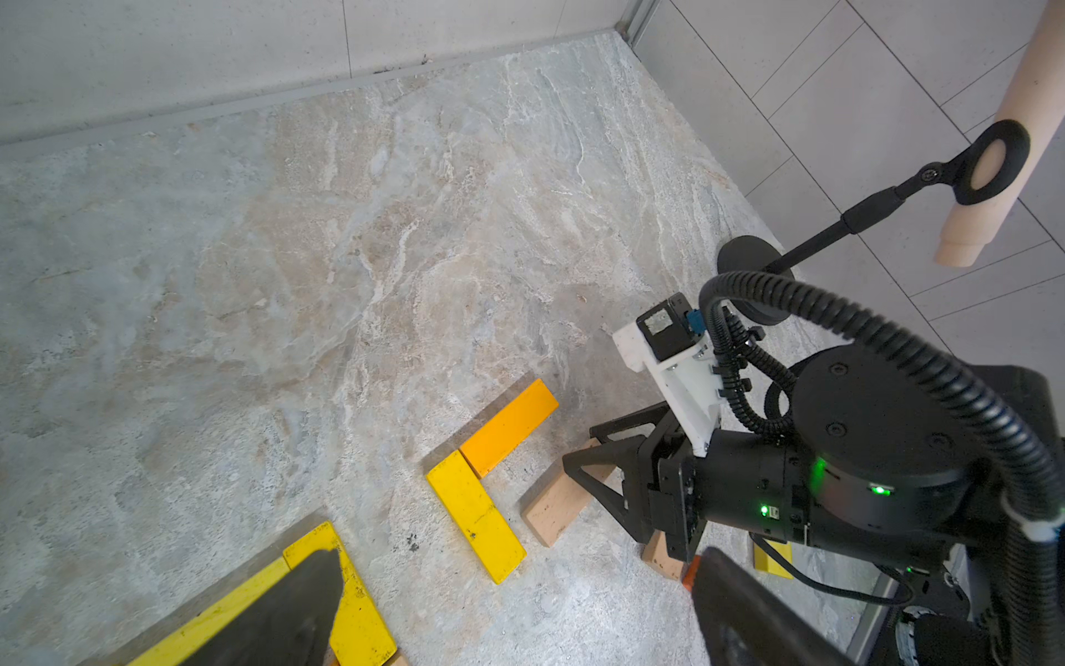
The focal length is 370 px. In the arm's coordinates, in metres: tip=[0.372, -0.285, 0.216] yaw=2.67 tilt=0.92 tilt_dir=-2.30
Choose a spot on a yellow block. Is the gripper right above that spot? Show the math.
Yellow block: at (482, 523)
Where the gripper would land: (431, 534)
Gap right in the picture ≈ 0.035 m
Gap up in the picture ≈ 0.007 m
Picture right, in the arm's axes = (cos(yaw), sin(yaw)) = (cos(2.67), sin(2.67)) = (-0.891, 0.454)
Picture up, in the arm's axes = (-sin(yaw), cos(yaw)) = (-0.454, -0.891)
Move = gap right × picture right + gap up × picture up = 0.035 × (-0.891, 0.454) + 0.007 × (-0.454, -0.891) = (-0.034, 0.010) m
Goal = tip + move = (0.372, -0.285) + (-0.034, 0.010) = (0.338, -0.275) m
Distance to move = √((-0.034)² + 0.010²) = 0.035 m
Lined up (within 0.02 m)? 0.035 ≥ 0.02, so no
